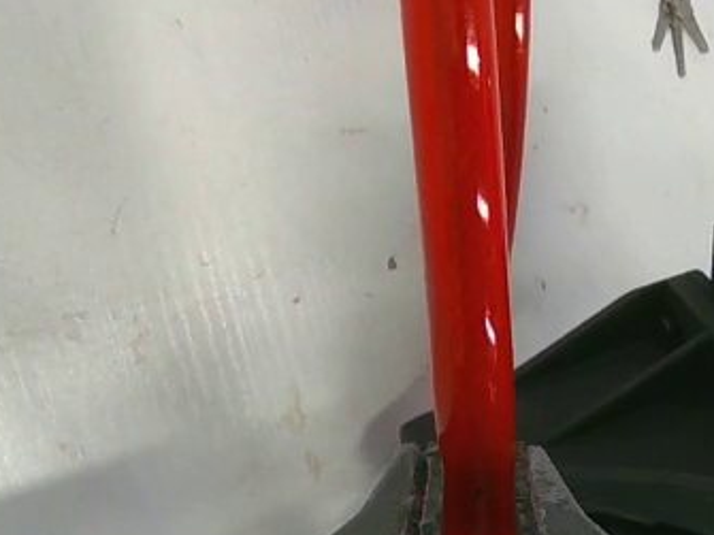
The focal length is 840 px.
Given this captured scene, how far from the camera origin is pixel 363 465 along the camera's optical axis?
21.4 centimetres

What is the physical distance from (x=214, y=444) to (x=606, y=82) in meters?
0.22

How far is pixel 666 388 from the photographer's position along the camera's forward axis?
190 millimetres

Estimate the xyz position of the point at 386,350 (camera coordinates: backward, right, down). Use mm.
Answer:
(-226, 8, 23)

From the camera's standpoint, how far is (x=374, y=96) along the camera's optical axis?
0.776 feet

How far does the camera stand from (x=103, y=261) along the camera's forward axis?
0.579 ft

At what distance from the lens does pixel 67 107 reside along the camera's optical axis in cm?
17.7

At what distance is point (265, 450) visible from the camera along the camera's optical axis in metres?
0.20

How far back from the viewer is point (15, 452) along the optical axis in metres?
0.16

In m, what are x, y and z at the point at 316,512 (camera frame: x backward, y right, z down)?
(-0.202, -0.010, 0.060)

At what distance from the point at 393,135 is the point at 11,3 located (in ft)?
0.33

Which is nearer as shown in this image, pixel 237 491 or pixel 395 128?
pixel 237 491

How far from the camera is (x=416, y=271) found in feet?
0.78

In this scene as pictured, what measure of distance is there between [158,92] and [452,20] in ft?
0.34

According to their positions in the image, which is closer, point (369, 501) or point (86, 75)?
point (369, 501)

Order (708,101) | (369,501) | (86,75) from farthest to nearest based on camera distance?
(708,101) > (86,75) > (369,501)

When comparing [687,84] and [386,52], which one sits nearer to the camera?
[386,52]

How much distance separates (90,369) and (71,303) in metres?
0.01

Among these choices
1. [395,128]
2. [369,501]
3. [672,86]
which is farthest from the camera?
[672,86]

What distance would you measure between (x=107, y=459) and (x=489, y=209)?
10.0cm

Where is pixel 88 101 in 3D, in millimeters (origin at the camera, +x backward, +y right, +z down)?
(-180, -52, -32)

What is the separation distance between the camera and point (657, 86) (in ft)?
1.19

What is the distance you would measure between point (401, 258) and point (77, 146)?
0.299 ft
